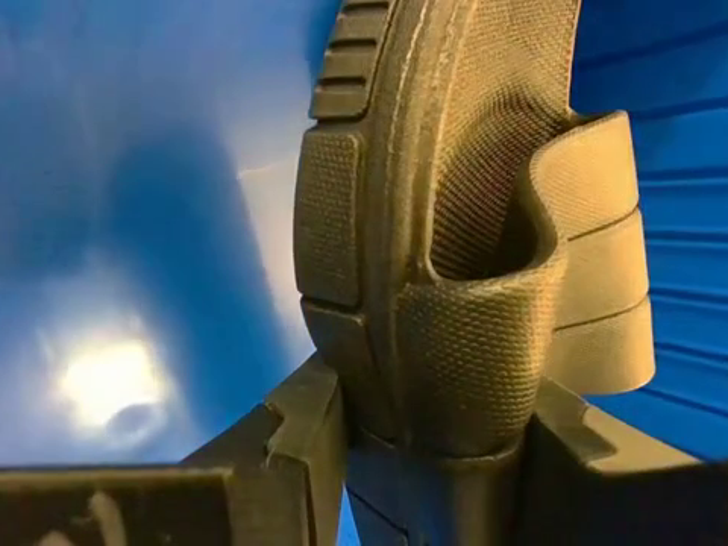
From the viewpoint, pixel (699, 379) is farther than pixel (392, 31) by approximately 7.4 inches.
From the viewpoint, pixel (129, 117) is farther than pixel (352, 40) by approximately 4.7 inches.
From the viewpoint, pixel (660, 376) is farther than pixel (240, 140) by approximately 2.1 inches.
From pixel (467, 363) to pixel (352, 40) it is 2.2 inches.
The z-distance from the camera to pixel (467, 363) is 2.8 inches.
